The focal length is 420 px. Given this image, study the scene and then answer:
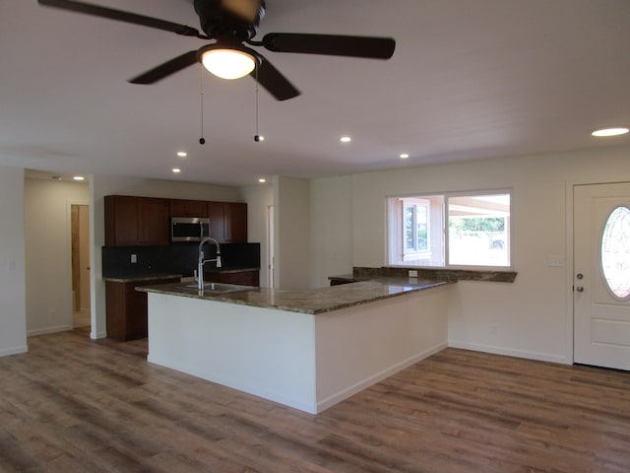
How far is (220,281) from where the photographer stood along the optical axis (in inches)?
273

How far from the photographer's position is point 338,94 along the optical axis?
264 centimetres

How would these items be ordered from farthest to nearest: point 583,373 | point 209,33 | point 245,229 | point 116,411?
point 245,229 > point 583,373 > point 116,411 > point 209,33

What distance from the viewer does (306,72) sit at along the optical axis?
2.29m

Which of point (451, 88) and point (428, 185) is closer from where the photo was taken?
point (451, 88)

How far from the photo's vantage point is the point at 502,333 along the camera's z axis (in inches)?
193

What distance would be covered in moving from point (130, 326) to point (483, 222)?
484 cm

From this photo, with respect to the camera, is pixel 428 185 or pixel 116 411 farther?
pixel 428 185

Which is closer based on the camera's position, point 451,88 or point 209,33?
point 209,33

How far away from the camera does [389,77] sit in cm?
236

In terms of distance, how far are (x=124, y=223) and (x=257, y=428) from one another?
4.07 meters

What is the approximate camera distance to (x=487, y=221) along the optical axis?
507cm

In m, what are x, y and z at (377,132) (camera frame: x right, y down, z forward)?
(0.54, -0.90, 3.62)

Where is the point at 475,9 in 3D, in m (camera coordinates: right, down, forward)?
(0.64, -0.90, 1.66)

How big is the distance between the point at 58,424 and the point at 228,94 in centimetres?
275

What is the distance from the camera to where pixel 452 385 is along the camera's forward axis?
12.8 feet

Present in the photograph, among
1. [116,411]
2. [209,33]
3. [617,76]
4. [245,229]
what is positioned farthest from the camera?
[245,229]

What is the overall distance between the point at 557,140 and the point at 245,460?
12.5 ft

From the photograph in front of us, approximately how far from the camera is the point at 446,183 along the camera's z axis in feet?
17.3

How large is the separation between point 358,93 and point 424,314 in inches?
117

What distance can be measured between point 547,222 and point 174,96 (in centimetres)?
405

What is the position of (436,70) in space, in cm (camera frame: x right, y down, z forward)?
(66, -90, 226)

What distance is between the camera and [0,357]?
504 centimetres
